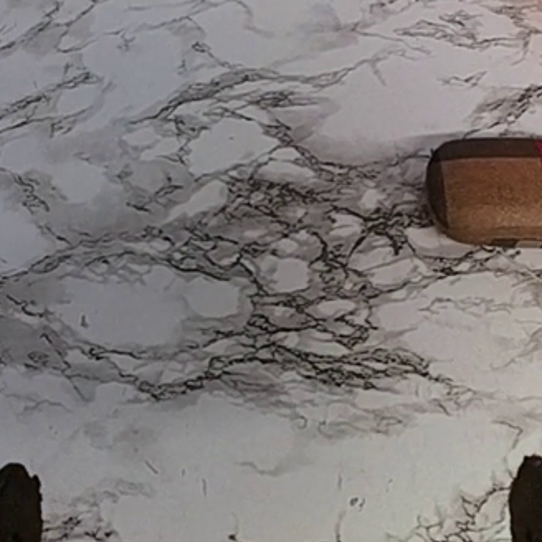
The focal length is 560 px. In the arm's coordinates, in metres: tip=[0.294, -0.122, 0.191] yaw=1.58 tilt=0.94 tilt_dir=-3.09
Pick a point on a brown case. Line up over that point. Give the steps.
Brown case: at (498, 190)
Going straight down, the gripper lands at: (298, 494)
Gap right in the picture ≈ 0.113 m
Gap up in the picture ≈ 0.146 m
Picture right, in the arm's axes = (cos(yaw), sin(yaw)) = (cos(1.58), sin(1.58)) = (-0.009, 1.000)
Picture up, in the arm's axes = (-sin(yaw), cos(yaw)) = (-1.000, -0.009)
Move = gap right · picture right + gap up · picture up = 0.113 · (-0.009, 1.000) + 0.146 · (-1.000, -0.009) = (-0.147, 0.112) m
Goal = tip + move = (0.294, -0.122) + (-0.147, 0.112) = (0.147, -0.010) m
Distance to move = √((-0.147)² + 0.112²) = 0.185 m
Lined up before the move (within 0.02 m)? 0.185 ≥ 0.02, so no
